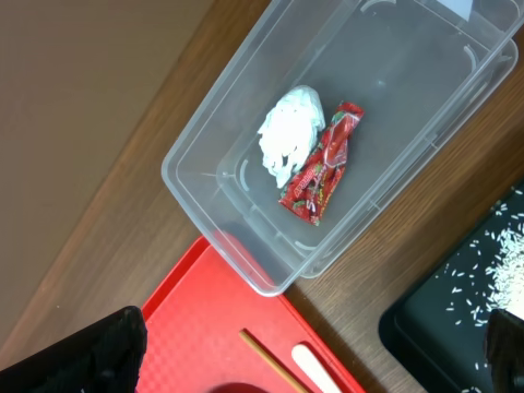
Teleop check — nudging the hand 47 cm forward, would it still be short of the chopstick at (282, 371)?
No.
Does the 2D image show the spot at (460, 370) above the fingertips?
No.
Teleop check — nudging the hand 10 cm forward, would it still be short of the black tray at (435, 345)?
Yes.
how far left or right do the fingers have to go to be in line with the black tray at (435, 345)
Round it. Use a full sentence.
Measured left/right from the fingertips, the black tray at (435, 345) sits 12 cm right.
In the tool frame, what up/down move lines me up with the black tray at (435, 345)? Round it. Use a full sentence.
The gripper's vertical error to the black tray at (435, 345), expressed in its own frame, is 21 cm down.
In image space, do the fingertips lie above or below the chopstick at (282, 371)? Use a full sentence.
The fingertips appear above the chopstick at (282, 371) in the photo.
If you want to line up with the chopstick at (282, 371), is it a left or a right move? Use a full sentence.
The chopstick at (282, 371) lies to the gripper's left.
